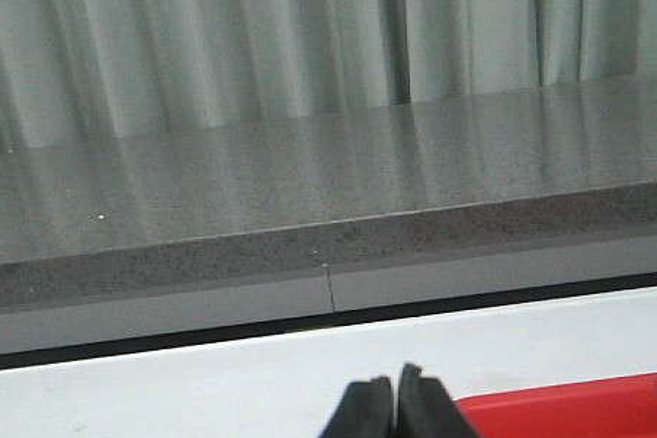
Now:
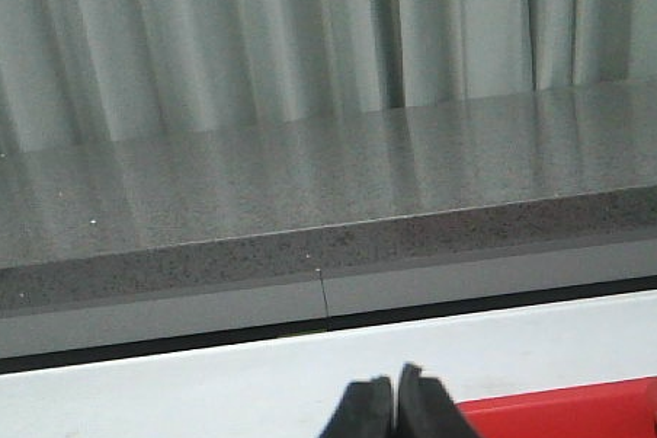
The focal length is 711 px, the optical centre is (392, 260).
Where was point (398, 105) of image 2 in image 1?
[404, 101]
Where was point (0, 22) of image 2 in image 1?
[8, 19]
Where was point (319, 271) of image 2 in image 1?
[325, 266]
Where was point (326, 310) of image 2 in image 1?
[333, 306]
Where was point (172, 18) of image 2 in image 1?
[178, 15]
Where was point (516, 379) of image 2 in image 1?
[523, 374]
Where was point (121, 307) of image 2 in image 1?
[129, 303]
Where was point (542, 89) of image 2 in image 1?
[549, 85]
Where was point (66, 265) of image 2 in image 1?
[74, 261]
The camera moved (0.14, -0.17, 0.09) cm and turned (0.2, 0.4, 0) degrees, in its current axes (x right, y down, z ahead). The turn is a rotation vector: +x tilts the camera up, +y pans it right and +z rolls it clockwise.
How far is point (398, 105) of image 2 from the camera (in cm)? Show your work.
In image 1: (404, 101)
Lens distortion: small
Without the rotation = (404, 101) rotated by (-0.2, -0.4, 0) degrees = (399, 104)
Disparity in x = 399 - 398 = 1 px, too small to triangulate
Depth ≈ 122.3 cm
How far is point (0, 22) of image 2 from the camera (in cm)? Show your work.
In image 1: (8, 19)
Lens distortion: small
Without the rotation = (8, 19) rotated by (-0.2, -0.4, 0) degrees = (2, 21)
Disparity in x = 2 - 0 = 2 px, too small to triangulate
Depth ≈ 110.1 cm
